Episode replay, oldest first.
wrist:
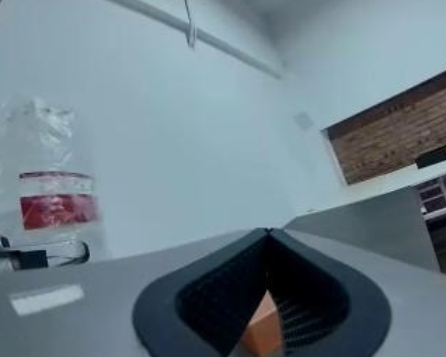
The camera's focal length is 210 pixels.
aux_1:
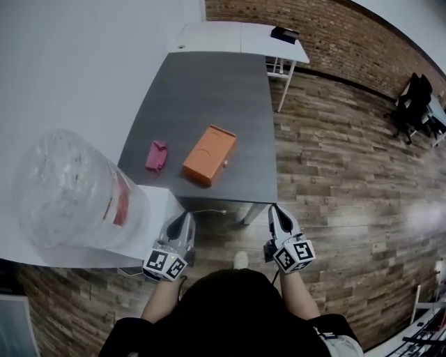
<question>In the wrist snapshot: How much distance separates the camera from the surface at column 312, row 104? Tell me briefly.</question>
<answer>The surface at column 312, row 104 sits about 74.0 in away.</answer>
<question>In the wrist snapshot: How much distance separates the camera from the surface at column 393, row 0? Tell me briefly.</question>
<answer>Estimated at 41.6 in.</answer>
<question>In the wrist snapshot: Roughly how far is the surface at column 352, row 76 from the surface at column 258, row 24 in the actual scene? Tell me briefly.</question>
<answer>It's about 45.4 in.</answer>
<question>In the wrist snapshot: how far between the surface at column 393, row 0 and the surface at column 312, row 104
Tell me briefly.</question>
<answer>52.2 in or so.</answer>
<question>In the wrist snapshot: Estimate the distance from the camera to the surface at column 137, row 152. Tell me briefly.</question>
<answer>About 32.6 in.</answer>
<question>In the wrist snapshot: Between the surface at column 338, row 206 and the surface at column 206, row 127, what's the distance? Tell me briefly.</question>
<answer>Looks like 35.8 in.</answer>
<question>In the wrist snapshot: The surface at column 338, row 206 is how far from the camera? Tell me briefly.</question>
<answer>46.4 in, roughly.</answer>
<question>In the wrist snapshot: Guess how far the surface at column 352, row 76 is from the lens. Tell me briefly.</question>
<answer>Estimated at 60.3 in.</answer>
